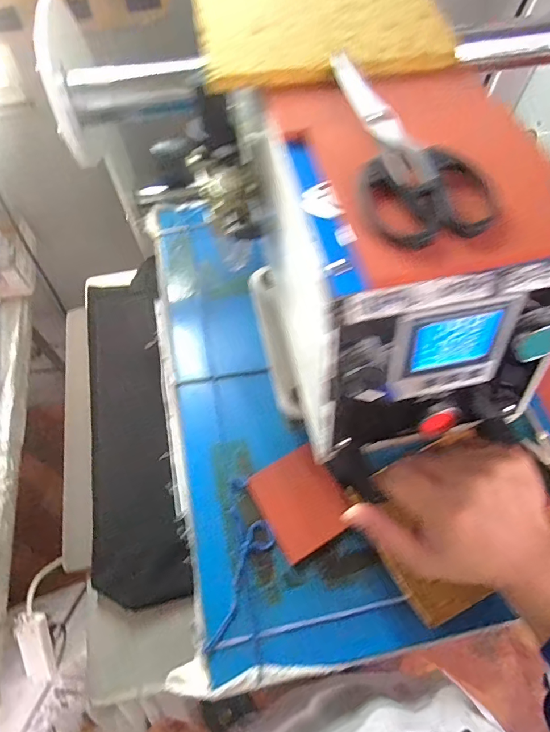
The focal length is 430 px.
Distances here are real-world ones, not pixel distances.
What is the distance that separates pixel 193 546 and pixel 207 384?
176 millimetres

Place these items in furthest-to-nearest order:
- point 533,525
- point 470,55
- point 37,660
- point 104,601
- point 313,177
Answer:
1. point 470,55
2. point 37,660
3. point 104,601
4. point 533,525
5. point 313,177

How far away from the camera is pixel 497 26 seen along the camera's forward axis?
0.77 m

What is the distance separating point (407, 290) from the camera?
0.735 feet

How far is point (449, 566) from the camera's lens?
0.941 feet

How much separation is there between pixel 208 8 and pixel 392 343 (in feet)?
0.96

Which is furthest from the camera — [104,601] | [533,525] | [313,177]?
[104,601]

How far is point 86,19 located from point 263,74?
55.5 cm

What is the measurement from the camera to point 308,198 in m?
0.26

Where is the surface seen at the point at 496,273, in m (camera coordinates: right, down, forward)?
(0.117, -0.049, 0.228)

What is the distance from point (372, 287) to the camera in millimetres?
222

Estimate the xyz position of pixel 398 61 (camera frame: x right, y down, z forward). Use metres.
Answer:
(0.084, -0.209, 0.296)

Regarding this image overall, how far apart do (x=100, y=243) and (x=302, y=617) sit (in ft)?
3.48

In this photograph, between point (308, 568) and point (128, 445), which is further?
point (128, 445)

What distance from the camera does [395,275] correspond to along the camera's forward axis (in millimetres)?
221

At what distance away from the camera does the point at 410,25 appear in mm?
316

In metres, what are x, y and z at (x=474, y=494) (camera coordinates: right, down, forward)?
(0.124, 0.080, 0.269)

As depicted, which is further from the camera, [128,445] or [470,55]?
[470,55]

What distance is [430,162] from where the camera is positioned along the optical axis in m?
0.24

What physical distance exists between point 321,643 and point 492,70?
0.96m

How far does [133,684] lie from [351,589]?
0.27 meters

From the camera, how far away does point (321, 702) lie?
1.459 ft

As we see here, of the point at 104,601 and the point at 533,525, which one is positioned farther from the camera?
the point at 104,601
